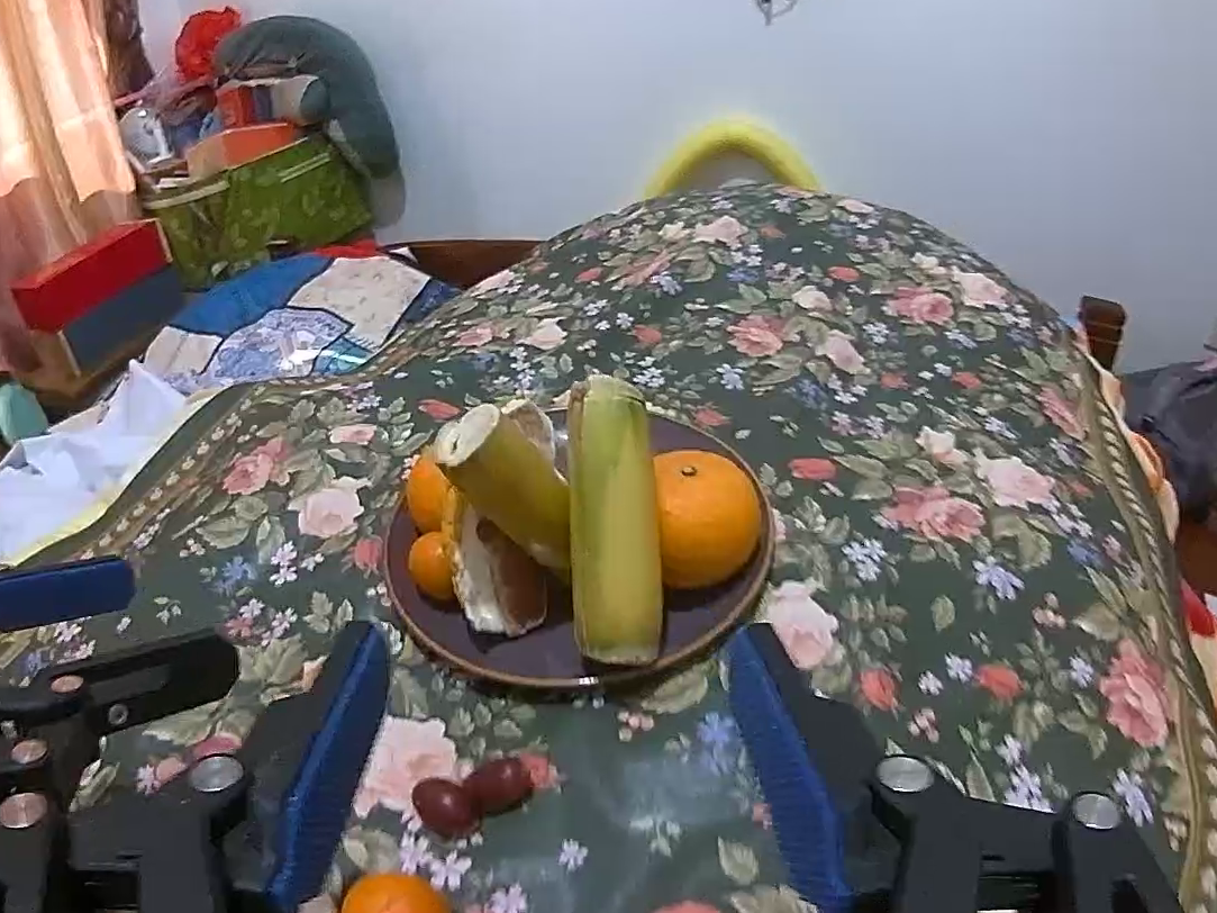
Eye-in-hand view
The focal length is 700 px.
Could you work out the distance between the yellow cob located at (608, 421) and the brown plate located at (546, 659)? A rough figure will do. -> ~11 cm
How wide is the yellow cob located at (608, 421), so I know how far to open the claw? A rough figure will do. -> ~3 cm
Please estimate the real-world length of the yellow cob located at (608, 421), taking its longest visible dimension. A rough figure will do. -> ~11 cm
